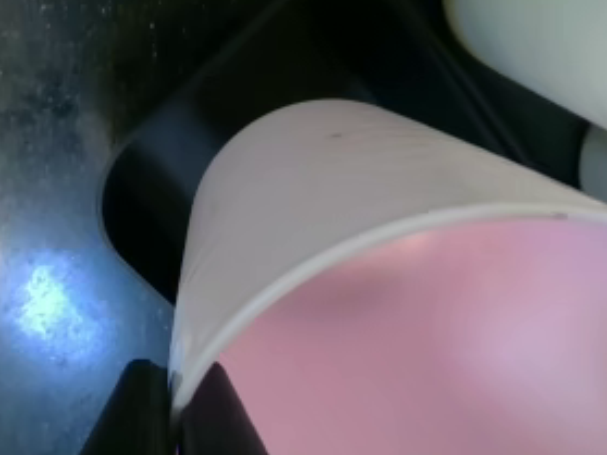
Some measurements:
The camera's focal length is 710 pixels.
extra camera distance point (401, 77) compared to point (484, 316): 2.0 in
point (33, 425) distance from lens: 8.5 in
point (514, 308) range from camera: 6.0 in
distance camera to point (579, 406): 5.5 in
